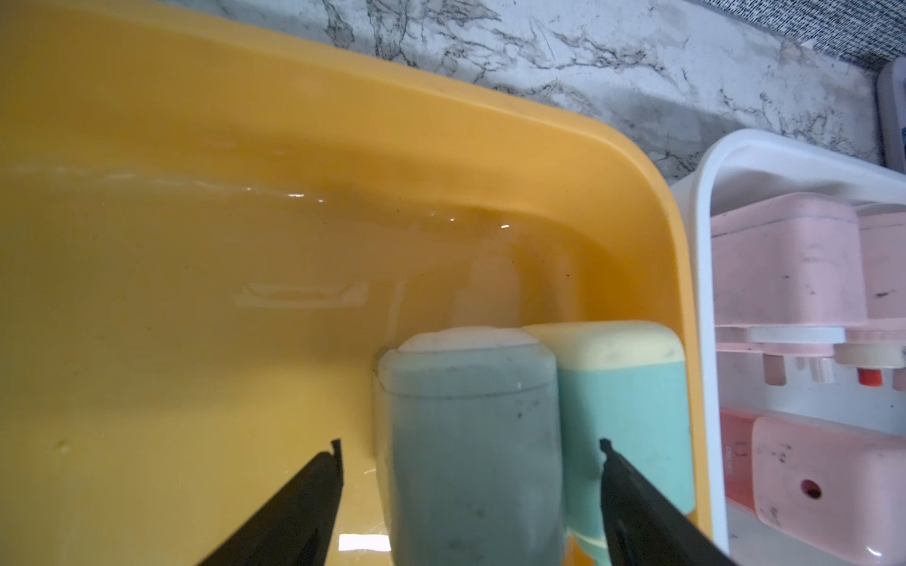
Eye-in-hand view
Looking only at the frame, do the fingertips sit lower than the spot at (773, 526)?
No.
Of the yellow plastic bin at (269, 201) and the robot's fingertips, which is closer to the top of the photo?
The yellow plastic bin at (269, 201).
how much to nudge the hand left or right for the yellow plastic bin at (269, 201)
90 millimeters left.
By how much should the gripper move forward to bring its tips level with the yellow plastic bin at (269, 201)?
86 millimeters.
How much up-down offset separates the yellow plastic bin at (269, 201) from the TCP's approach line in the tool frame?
55 millimeters up.
